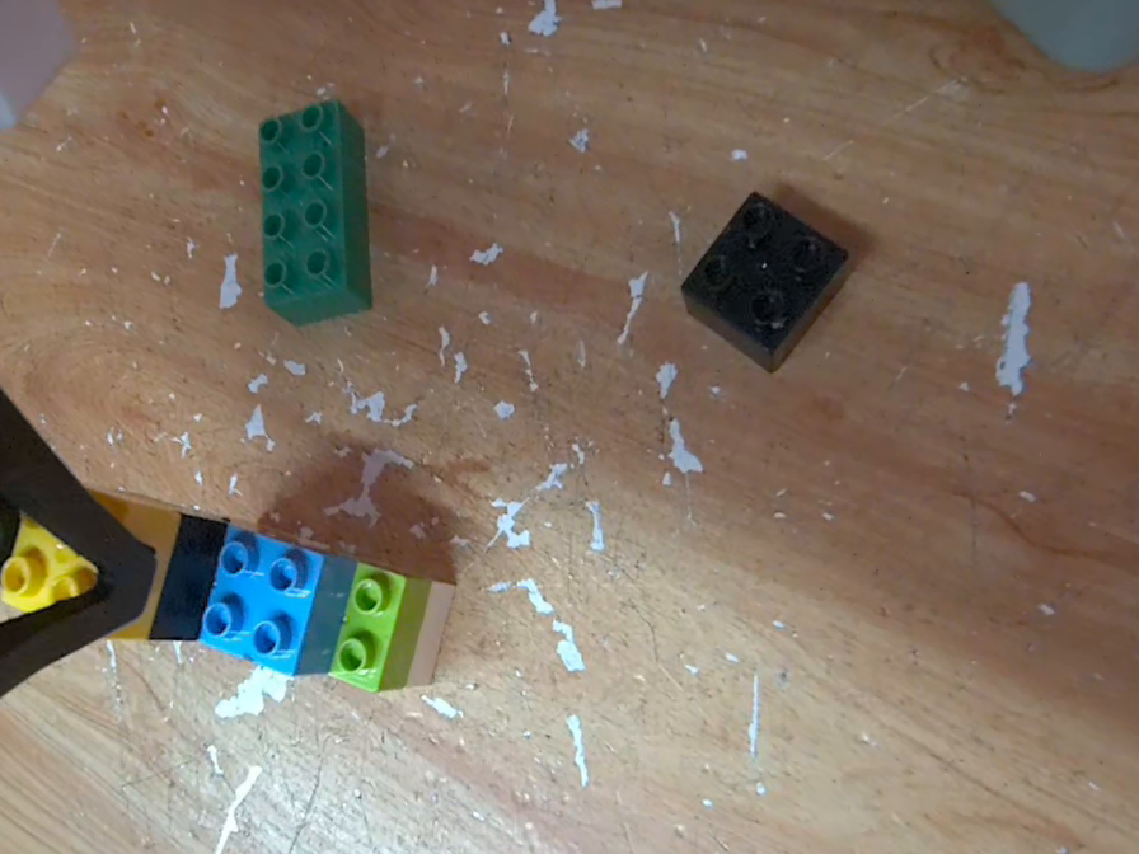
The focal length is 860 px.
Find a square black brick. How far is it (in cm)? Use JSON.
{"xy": [762, 280], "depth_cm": 23.2}
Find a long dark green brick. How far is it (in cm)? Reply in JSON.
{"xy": [315, 211], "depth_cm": 28.5}
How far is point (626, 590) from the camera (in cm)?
25.6
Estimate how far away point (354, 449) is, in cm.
29.4
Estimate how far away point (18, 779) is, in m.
0.330
